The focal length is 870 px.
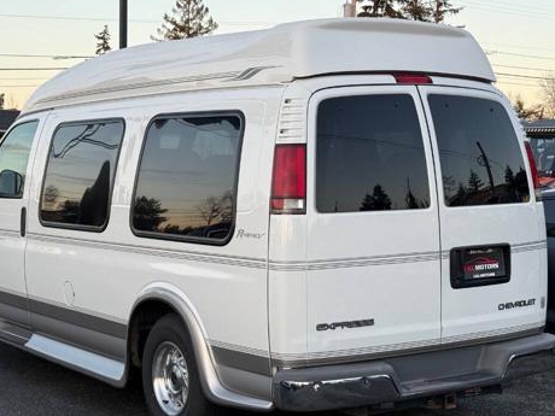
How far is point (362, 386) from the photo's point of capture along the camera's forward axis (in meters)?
4.46

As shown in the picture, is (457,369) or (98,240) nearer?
(457,369)

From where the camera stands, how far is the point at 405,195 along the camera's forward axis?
4.80m

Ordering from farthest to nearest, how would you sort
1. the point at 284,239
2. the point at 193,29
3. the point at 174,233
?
1. the point at 193,29
2. the point at 174,233
3. the point at 284,239

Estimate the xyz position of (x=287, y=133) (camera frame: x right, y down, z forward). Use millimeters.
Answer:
(53, -391, 4548)

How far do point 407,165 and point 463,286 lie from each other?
77 centimetres

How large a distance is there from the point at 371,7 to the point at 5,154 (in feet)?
138

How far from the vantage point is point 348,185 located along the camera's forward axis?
4.62 m

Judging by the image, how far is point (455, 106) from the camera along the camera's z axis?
5096mm

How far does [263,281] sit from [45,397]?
2682 millimetres

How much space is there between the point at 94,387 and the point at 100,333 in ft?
2.97

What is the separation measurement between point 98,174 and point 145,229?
78 cm

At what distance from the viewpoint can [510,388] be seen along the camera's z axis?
21.7ft

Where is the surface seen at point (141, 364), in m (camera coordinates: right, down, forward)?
(-0.89, 1.03, 5.63)

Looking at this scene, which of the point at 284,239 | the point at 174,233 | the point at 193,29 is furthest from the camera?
the point at 193,29

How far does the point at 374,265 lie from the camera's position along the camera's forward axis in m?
4.63

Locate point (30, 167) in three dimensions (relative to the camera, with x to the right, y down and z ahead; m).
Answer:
(-1.96, -0.33, 6.84)

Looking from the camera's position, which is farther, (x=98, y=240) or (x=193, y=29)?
(x=193, y=29)

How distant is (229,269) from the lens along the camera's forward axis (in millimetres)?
4757

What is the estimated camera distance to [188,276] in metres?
5.05

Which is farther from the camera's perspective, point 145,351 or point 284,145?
point 145,351

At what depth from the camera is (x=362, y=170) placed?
15.4 feet

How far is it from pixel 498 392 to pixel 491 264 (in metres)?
0.77
